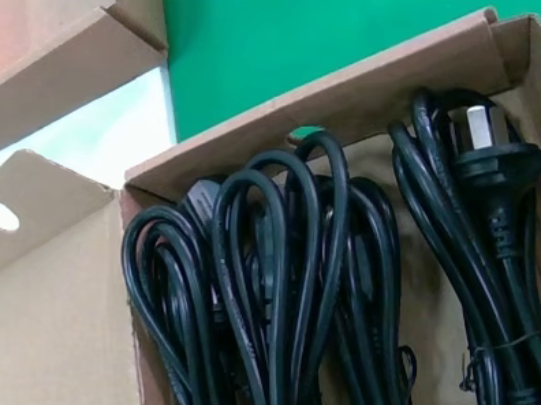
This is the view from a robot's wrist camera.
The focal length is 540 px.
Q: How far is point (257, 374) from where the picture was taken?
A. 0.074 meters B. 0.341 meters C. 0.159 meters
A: C
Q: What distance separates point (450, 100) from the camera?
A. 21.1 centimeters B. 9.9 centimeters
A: A
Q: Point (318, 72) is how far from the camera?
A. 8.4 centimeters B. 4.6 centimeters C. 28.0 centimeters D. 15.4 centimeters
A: C
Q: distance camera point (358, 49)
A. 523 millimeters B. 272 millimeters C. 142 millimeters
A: B
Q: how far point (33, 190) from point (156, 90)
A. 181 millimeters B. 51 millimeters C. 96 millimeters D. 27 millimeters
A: C
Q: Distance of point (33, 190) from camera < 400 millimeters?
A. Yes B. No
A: A
